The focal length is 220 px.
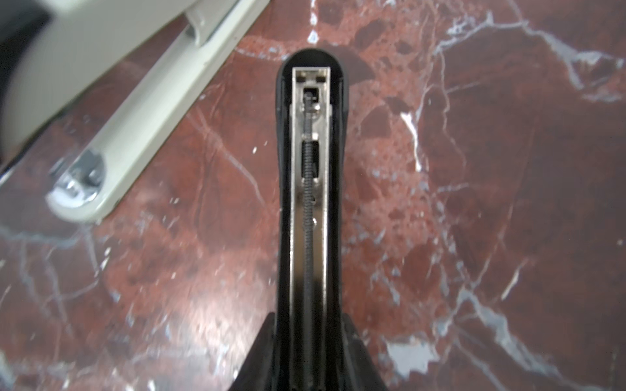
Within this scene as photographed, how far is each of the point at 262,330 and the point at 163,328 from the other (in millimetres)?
69

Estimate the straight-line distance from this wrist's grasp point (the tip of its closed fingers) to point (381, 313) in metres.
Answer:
0.036

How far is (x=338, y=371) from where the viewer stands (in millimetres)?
63

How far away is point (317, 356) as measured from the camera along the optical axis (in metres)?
0.073

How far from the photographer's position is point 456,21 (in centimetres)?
10.8

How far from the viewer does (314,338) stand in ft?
0.240

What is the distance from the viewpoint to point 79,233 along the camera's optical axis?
0.375 feet

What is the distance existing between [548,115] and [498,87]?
25 millimetres

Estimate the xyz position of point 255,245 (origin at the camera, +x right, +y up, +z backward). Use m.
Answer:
(-0.024, -0.022, -0.106)

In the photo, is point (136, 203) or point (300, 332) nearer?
point (300, 332)

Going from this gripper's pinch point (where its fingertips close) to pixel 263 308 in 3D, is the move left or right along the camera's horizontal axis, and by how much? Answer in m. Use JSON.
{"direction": "left", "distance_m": 0.018}

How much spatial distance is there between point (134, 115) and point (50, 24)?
0.144 feet

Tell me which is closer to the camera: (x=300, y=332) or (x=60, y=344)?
(x=300, y=332)

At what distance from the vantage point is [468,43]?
107 mm

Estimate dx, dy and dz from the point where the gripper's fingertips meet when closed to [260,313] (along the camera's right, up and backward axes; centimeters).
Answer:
(-2.0, -0.1, -0.9)

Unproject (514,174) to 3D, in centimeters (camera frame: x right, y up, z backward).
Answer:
(9.5, 1.0, -10.0)

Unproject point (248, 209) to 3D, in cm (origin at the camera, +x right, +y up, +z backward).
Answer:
(-2.8, -0.6, -10.8)

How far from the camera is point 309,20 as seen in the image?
0.375ft

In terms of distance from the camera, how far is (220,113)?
4.49 inches

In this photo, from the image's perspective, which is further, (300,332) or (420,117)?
(420,117)

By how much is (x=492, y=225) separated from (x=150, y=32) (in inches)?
6.34

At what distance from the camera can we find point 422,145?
0.342 feet

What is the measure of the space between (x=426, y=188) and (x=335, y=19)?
93mm

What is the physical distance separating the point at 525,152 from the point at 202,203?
0.504ft

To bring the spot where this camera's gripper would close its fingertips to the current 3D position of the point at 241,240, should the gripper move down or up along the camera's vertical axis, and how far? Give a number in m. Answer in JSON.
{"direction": "up", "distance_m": 0.031}
